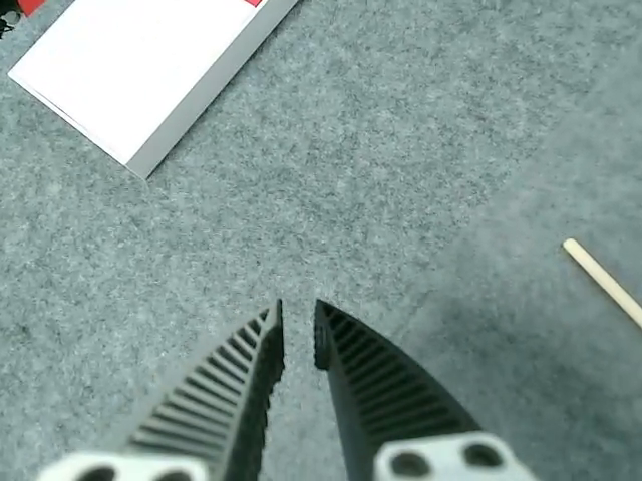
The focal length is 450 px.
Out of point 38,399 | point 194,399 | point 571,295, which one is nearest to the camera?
point 194,399

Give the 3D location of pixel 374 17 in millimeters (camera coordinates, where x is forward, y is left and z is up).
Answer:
(264, -32, 130)

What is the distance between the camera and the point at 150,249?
246mm

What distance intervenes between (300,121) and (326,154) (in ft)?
0.084

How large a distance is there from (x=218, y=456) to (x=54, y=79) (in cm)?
25.7

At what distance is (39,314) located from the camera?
24.6 centimetres

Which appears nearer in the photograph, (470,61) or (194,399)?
(194,399)

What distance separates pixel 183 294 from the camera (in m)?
0.238

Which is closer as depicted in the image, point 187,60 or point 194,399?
point 194,399

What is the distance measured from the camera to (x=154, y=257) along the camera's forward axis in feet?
0.803

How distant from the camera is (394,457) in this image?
0.240 ft

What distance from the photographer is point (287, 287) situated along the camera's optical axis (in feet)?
0.758

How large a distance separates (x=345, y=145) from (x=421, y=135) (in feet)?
0.134

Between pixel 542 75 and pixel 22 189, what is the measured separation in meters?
0.299

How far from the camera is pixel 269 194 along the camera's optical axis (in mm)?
245

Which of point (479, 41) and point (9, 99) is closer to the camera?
point (479, 41)

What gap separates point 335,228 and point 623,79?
6.62 inches

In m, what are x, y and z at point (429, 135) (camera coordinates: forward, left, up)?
(0.241, -0.058, 0.056)

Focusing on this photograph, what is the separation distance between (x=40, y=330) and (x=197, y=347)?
0.291 feet

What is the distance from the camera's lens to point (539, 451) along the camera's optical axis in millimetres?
199

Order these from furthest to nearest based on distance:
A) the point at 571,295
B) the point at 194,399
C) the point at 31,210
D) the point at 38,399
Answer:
the point at 31,210 → the point at 38,399 → the point at 571,295 → the point at 194,399

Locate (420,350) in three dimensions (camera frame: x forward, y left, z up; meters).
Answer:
(0.215, -0.048, -0.052)

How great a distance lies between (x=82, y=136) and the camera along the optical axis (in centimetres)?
27.0
